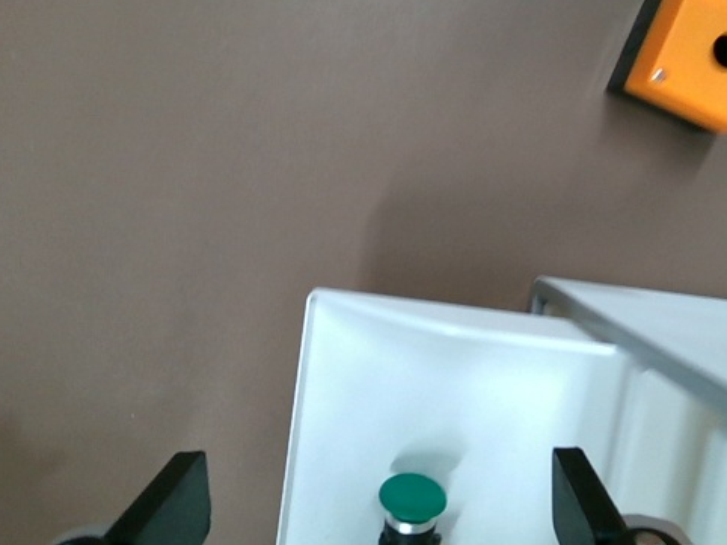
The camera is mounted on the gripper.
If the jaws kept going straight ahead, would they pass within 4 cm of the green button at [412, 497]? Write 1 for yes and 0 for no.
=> 0
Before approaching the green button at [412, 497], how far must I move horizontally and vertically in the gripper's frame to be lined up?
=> 0.4 in to the right; 3.9 in down.
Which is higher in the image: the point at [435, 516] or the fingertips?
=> The fingertips.
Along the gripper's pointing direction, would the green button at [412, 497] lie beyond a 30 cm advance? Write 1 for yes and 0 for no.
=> 0
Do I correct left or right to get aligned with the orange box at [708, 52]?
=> Right.
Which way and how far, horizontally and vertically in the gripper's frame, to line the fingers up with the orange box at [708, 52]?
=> 7.3 in to the right; 6.0 in up.
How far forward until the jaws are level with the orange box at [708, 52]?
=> 7.7 in.
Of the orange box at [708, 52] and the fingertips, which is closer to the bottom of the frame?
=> The fingertips.
